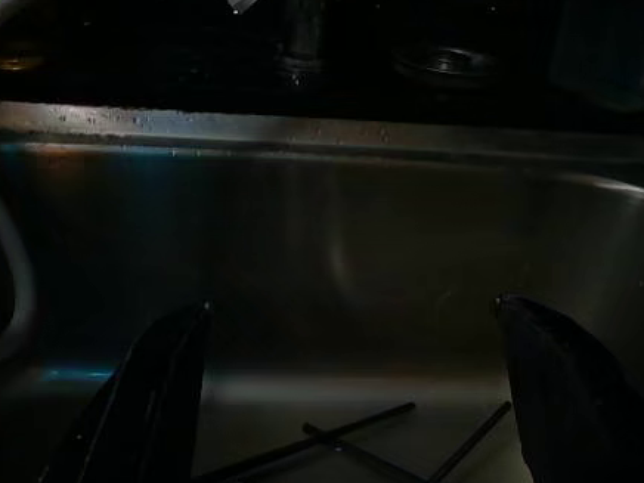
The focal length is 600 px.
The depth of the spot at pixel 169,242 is 38.4 centimetres.
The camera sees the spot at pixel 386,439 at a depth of 42.8 centimetres.
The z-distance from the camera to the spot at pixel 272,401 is 43.5 centimetres.
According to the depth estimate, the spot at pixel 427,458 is 41.8 centimetres from the camera.
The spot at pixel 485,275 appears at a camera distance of 41.4 centimetres.
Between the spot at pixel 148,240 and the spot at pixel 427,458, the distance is 24.3 centimetres.
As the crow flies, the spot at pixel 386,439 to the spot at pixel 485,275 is 13.6 centimetres.
